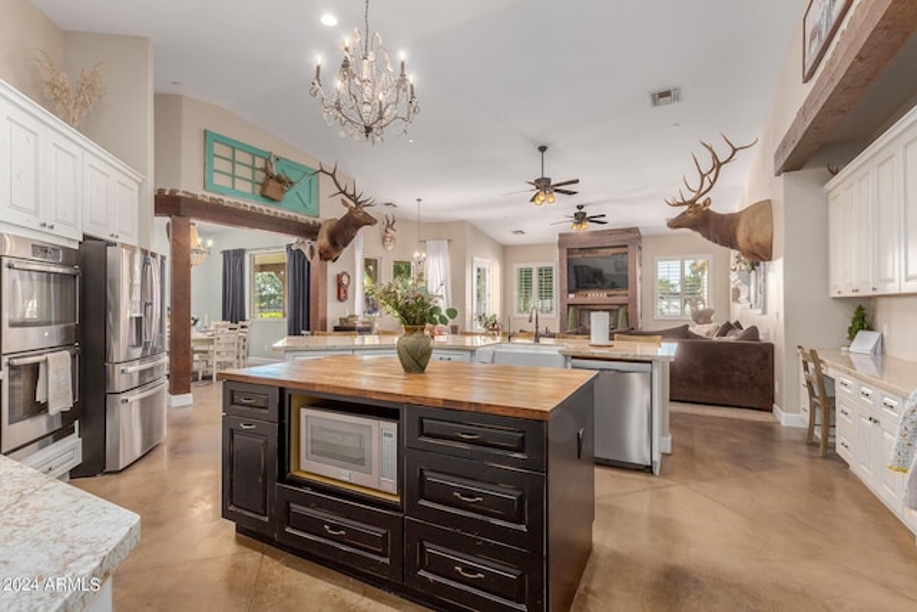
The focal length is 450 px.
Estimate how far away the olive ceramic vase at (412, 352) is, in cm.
236.5
